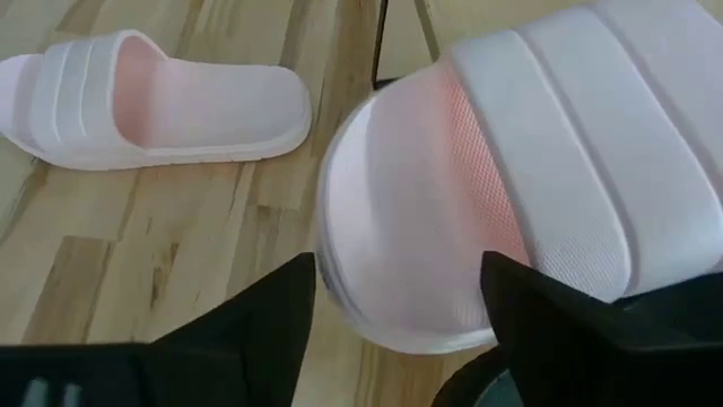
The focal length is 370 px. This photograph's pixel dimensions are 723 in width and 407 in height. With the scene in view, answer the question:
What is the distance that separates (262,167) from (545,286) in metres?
0.265

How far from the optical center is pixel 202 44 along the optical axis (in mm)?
347

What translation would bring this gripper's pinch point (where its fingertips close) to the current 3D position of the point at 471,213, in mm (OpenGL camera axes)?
(27, 15, -26)

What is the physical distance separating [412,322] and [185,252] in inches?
8.59

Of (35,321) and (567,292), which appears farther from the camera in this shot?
(35,321)

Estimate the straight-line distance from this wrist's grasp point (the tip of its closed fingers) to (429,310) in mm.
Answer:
29

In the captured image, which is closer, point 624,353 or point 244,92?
point 624,353

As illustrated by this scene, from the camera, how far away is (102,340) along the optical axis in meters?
0.258

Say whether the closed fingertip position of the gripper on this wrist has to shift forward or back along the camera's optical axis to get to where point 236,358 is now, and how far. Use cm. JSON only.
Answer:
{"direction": "back", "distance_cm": 5.3}

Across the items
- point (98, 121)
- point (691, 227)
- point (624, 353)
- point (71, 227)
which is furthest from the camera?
point (71, 227)

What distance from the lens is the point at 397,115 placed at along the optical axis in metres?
0.145

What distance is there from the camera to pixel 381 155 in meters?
0.142

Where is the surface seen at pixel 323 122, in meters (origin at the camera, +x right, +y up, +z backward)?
(-0.040, 0.073, -0.325)

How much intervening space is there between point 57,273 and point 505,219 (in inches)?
12.49

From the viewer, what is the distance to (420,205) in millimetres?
138

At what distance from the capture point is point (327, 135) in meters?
0.321

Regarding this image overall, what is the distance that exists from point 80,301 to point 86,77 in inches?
6.37

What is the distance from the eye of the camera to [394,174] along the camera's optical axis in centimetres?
14.1

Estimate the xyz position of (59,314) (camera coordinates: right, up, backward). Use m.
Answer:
(-0.223, -0.079, -0.261)

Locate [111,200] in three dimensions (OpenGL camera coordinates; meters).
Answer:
(-0.206, 0.003, -0.290)

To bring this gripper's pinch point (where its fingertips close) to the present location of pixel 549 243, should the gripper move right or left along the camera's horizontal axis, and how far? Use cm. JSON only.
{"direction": "right", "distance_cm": 4.9}

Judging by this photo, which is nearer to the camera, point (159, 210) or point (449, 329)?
point (449, 329)

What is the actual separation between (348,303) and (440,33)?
1.071 feet

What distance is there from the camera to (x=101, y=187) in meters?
0.293

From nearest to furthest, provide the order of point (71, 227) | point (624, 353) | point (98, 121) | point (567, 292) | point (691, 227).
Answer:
point (624, 353) < point (567, 292) < point (691, 227) < point (98, 121) < point (71, 227)

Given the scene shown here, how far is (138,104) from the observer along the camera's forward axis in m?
0.281
